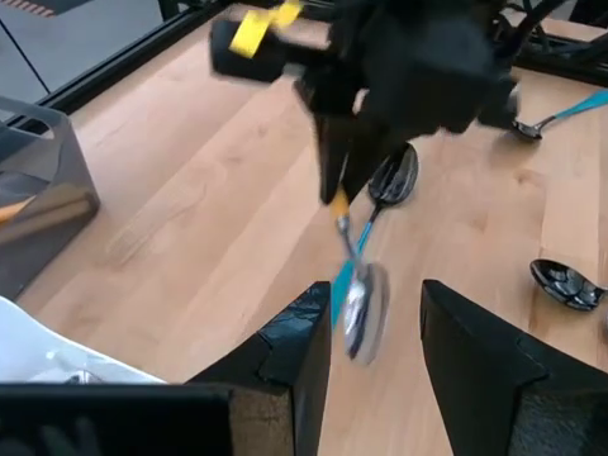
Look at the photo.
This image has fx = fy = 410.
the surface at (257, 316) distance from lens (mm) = 296
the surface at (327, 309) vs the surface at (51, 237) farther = surface at (51, 237)
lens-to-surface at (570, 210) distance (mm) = 354
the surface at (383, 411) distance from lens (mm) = 250
